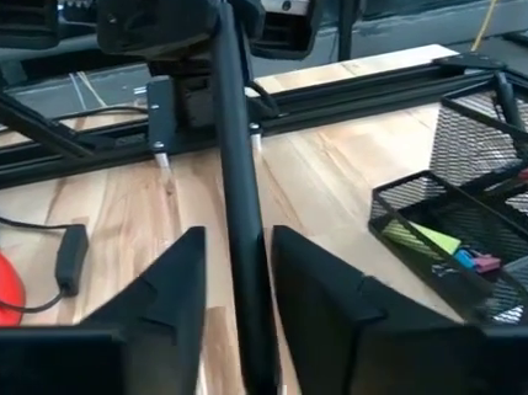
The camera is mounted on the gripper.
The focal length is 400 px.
Measured against the claw, the organizer at (475, 204) lies right.
Along the tool axis, the organizer at (475, 204) sits beyond the tool tip by 6.5 inches.
